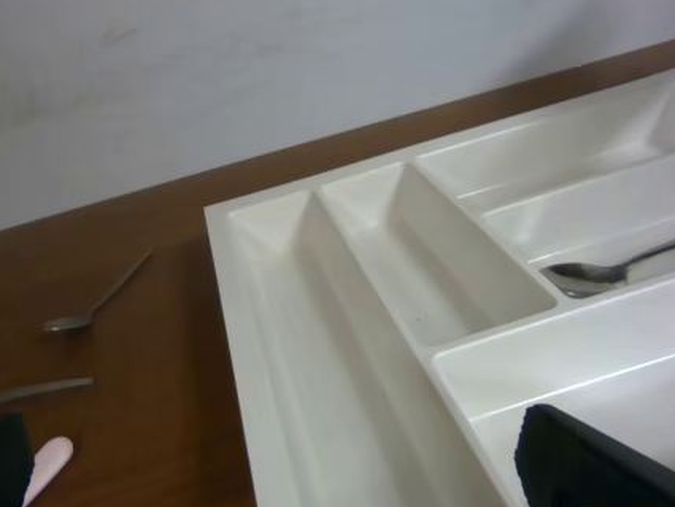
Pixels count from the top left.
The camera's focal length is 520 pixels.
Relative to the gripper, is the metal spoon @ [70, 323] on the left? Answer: yes
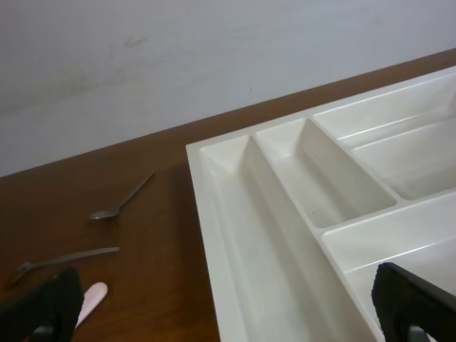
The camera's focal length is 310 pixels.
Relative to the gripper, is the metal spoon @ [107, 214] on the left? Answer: yes
